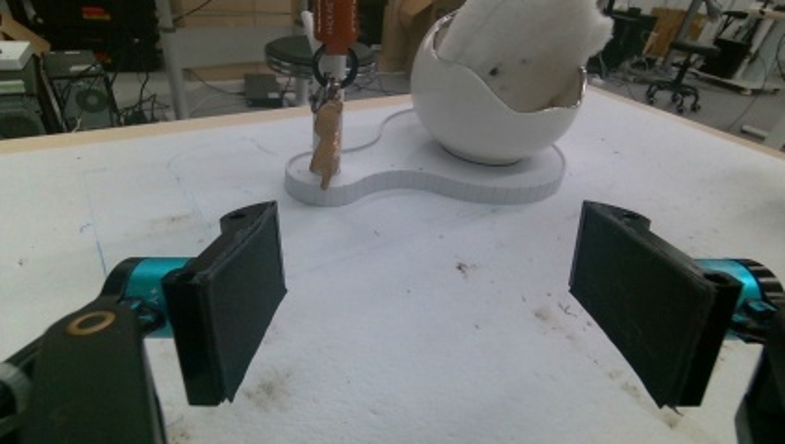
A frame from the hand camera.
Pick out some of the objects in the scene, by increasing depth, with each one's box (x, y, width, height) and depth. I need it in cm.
brown wooden figurine: [309, 100, 34, 91]; 26.2 cm
white plush toy: [439, 0, 174, 113]; 28.3 cm
white ceramic bowl: [411, 17, 176, 148]; 28.4 cm
gray curved tray: [285, 113, 280, 94]; 32.1 cm
black round stool: [265, 35, 111, 70]; 104.9 cm
black computer tower: [43, 50, 75, 81]; 126.5 cm
black office chair: [646, 41, 74, 74]; 328.1 cm
black computer tower: [700, 39, 52, 41]; 347.0 cm

